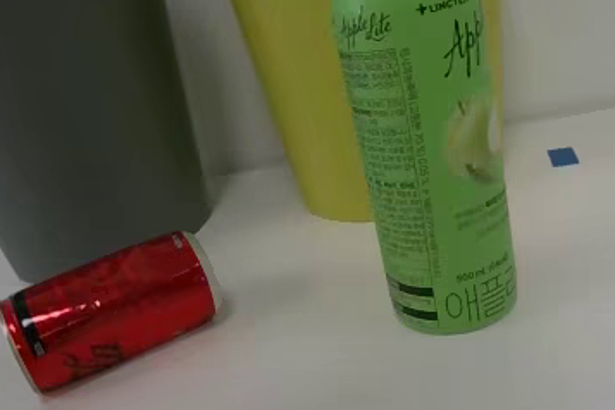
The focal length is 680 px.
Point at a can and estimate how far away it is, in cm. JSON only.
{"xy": [93, 317], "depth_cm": 34.0}
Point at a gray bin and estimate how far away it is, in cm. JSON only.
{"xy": [71, 111], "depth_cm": 42.7}
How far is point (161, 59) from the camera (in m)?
0.471
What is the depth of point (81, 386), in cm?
35.1
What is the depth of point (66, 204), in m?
0.452
